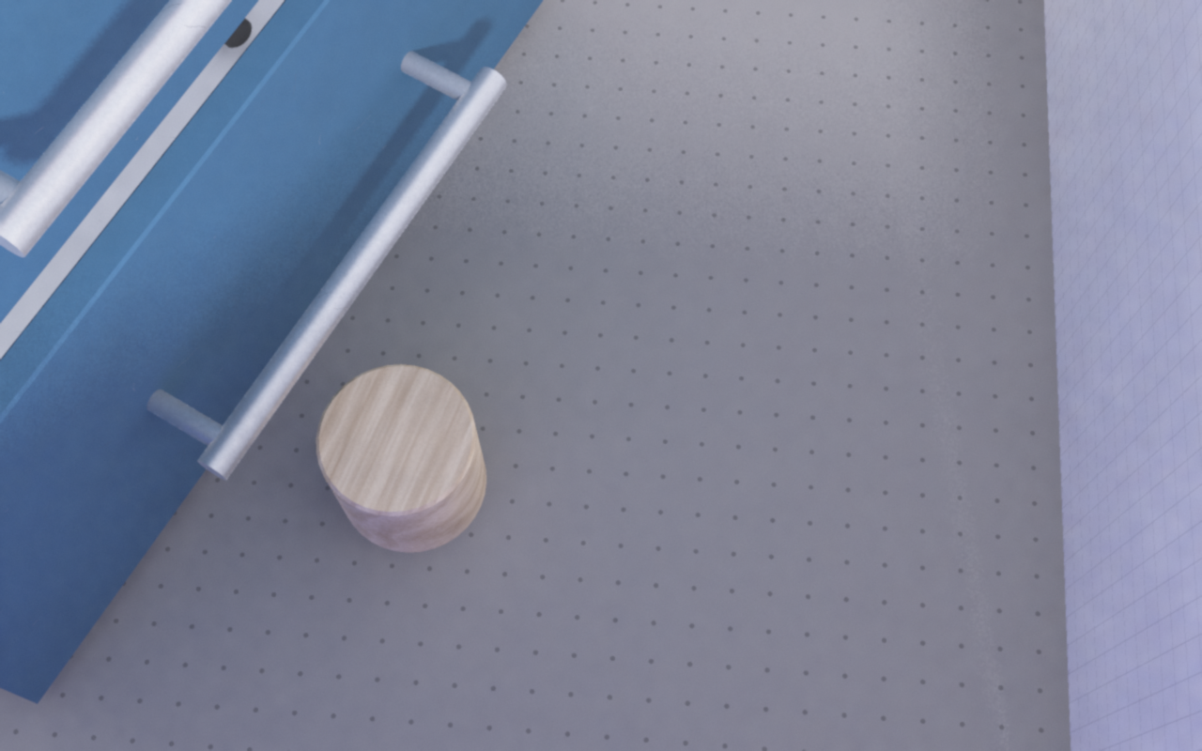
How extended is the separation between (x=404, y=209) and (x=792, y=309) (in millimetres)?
165

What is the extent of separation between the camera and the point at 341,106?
0.501 metres

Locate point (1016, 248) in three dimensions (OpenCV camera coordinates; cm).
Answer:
(16.5, -5.1, 59.5)

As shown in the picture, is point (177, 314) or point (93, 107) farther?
point (177, 314)

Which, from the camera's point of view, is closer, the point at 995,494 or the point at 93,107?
the point at 93,107

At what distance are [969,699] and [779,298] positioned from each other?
16.7cm

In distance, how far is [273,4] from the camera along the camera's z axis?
2.041 feet

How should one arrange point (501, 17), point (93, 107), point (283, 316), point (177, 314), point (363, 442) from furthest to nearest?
1. point (501, 17)
2. point (283, 316)
3. point (363, 442)
4. point (177, 314)
5. point (93, 107)

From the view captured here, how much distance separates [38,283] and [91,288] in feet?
0.564

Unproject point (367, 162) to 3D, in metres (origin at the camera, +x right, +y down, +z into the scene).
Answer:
(-0.085, -0.077, 0.544)

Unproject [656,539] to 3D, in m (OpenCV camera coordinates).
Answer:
(0.021, 0.060, 0.552)

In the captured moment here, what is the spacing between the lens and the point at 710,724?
528 mm

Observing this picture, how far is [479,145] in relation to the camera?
61.1cm

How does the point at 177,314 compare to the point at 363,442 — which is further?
the point at 363,442

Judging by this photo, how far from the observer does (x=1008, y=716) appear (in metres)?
0.529

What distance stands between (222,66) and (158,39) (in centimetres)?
27.2

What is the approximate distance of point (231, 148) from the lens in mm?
448

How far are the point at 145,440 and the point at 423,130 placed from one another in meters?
0.164

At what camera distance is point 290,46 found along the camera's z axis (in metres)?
0.450

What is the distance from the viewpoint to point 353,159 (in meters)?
0.531

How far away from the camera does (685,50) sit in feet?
2.059

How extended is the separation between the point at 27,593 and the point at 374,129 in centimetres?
19.6

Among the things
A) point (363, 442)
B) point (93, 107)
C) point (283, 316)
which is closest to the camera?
point (93, 107)
